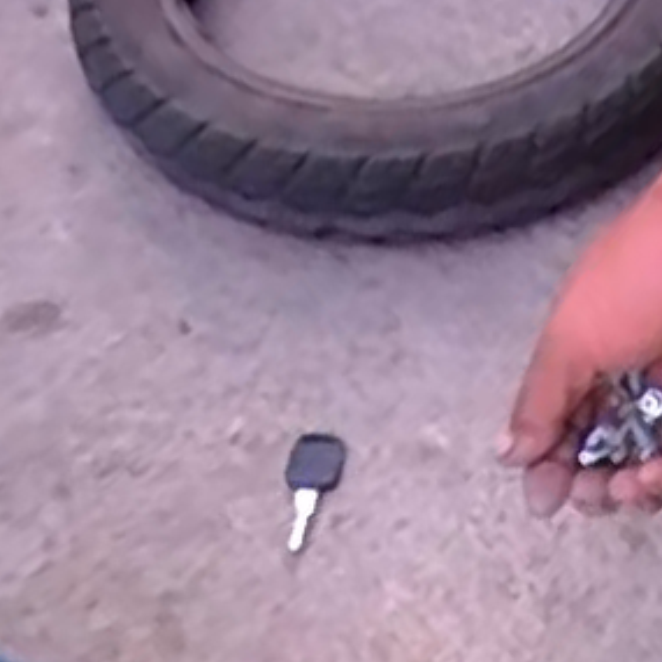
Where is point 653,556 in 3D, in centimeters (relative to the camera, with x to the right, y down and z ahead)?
(14.4, 10.0, 67.0)

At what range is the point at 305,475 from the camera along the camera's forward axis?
0.711 metres

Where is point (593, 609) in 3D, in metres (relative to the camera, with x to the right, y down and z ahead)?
(0.115, 0.122, 0.662)

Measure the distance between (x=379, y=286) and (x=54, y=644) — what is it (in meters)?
0.240

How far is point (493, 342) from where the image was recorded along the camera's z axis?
756mm

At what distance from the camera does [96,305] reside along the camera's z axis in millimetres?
791

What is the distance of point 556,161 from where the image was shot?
74.9cm

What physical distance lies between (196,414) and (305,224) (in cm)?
11.3

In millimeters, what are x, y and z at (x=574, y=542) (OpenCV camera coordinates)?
(110, 95, 682)

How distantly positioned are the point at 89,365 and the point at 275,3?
0.883 feet

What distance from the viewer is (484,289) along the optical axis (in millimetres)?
777

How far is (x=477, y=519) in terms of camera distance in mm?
696

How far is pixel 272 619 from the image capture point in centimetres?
67.7

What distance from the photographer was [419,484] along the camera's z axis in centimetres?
70.9

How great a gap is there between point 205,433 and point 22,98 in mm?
261

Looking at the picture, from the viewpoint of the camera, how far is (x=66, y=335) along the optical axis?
0.783m

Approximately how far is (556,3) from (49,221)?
31.6 centimetres
